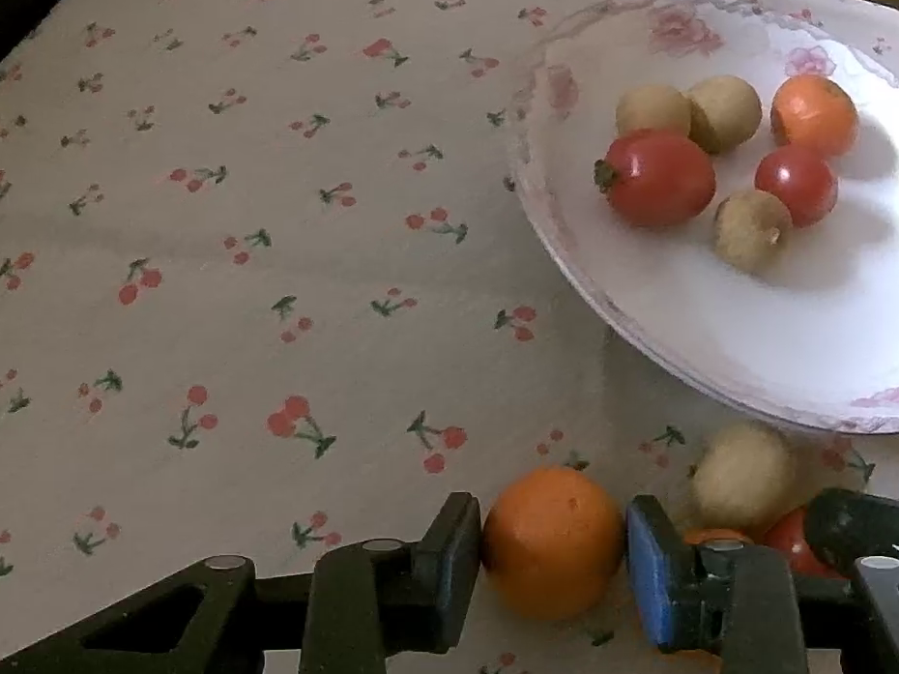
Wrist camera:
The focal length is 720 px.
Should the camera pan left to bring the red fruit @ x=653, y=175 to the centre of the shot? No
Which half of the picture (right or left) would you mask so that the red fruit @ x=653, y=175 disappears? Right
